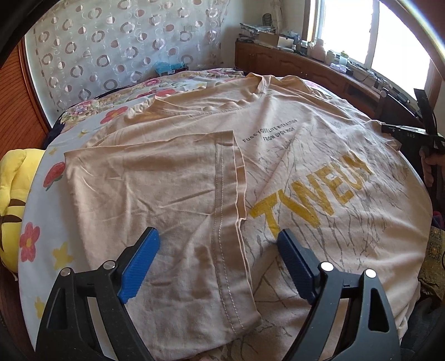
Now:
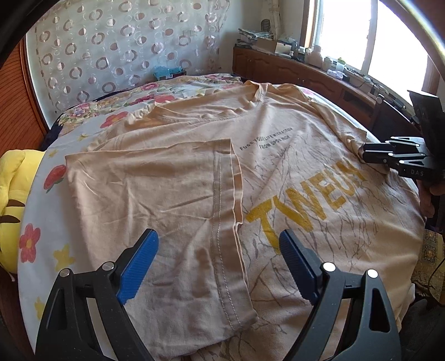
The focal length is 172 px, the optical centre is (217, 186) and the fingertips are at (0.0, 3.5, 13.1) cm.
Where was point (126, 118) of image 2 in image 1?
[126, 112]
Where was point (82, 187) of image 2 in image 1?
[80, 183]
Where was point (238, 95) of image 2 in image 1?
[240, 87]
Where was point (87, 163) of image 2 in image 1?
[86, 159]
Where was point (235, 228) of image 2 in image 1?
[238, 224]
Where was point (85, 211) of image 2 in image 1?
[82, 207]
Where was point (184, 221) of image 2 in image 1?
[184, 217]
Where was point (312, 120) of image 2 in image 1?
[317, 112]
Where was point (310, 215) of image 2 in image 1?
[317, 210]
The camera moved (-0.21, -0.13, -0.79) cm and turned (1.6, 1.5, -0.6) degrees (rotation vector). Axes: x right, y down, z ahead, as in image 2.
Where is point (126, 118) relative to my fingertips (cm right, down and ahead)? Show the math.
In image 1: (126, 112)
Lens distortion: too large to triangulate
Estimated depth ≈ 21.9 cm
Right of the camera ≈ -13.8 cm
Down from the camera ≈ -10.4 cm
Offset = (right, down, depth) − fingertips = (-13.8, -10.4, 21.9) − (0.0, 3.5, 13.1) = (-13.8, -13.9, 8.8) cm
Is that point where the fingertips would close? no
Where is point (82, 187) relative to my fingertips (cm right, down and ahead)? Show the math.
In image 1: (80, 183)
Lens distortion: too large to triangulate
Estimated depth ≈ 14.1 cm
Right of the camera ≈ -14.3 cm
Down from the camera ≈ 0.1 cm
Offset = (right, down, depth) − fingertips = (-14.3, 0.1, 14.1) − (0.0, 3.5, 13.1) = (-14.3, -3.4, 1.0) cm
Is that point where the fingertips would close? no
